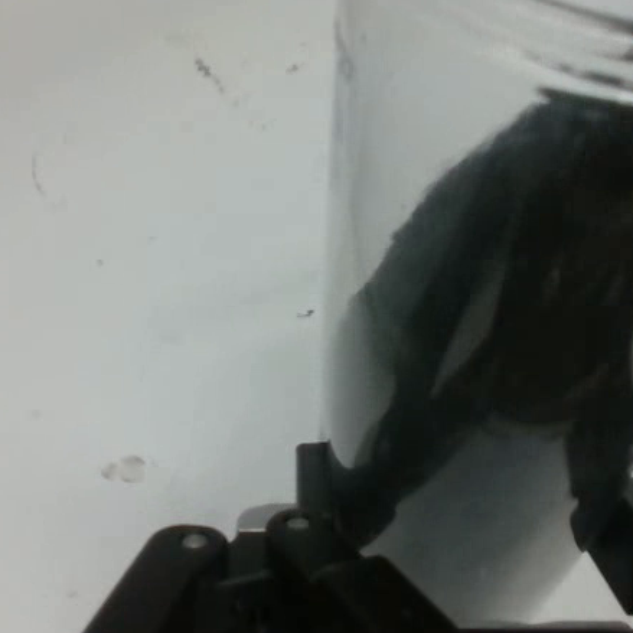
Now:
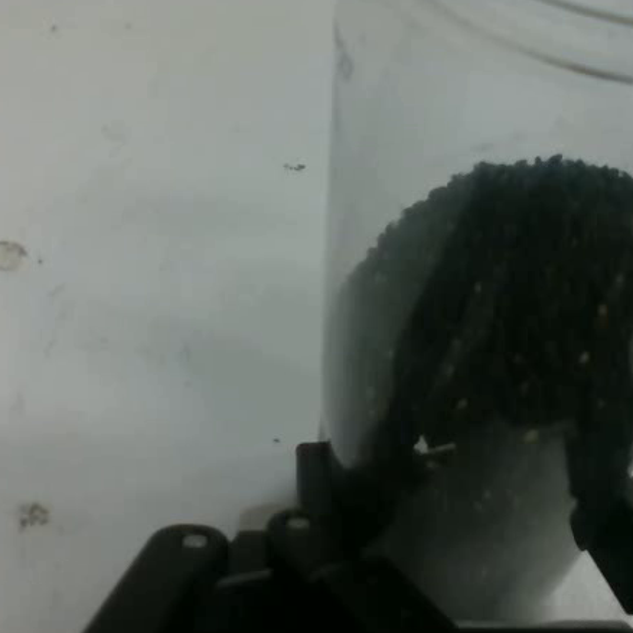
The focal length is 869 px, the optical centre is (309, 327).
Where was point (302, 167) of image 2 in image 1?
[311, 312]
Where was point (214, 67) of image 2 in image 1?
[222, 247]
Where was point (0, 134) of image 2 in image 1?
[95, 371]
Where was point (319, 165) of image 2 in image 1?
[323, 304]
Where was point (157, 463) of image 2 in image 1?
hidden
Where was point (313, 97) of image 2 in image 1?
[302, 244]
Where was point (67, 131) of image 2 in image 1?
[138, 349]
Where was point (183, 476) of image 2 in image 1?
hidden
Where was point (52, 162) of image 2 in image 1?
[137, 379]
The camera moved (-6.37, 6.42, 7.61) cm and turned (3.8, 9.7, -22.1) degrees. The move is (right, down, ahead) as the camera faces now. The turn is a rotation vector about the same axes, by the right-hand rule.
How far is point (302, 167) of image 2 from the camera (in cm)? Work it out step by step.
In image 1: (311, 312)
Lens distortion: small
With the camera's turn undone = (311, 312) rotated by (-3.8, -9.7, 22.1) degrees = (161, 342)
Shift in y = 342 - 167 = 175 px
Pixels from centre = 342 - 327 = 15 px
Depth = (focal length * move down - pixels from centre * move ahead) / shift = (869 * 6.42 - 15 * 7.61) / 175 = (5578.98 - 114.15) / 175 = 5464.83 / 175 = 31.2 cm
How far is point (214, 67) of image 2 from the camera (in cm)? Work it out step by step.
In image 1: (222, 247)
Lens distortion: small
With the camera's turn undone = (222, 247) rotated by (-3.8, -9.7, 22.1) degrees = (101, 246)
Shift in y = 246 - 67 = 179 px
Pixels from centre = 246 - 327 = -81 px
Depth = (focal length * move down - pixels from centre * move ahead) / shift = (869 * 6.42 - (-81) * 7.61) / 179 = (5578.98 - (-616.41)) / 179 = 6195.39 / 179 = 34.6 cm
